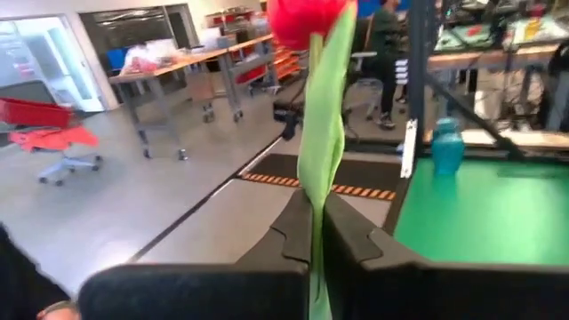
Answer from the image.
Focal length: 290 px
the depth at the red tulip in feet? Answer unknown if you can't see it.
roughly 0.3 ft

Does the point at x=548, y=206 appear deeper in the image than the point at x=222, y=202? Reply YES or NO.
NO

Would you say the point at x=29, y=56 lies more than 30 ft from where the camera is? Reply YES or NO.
NO

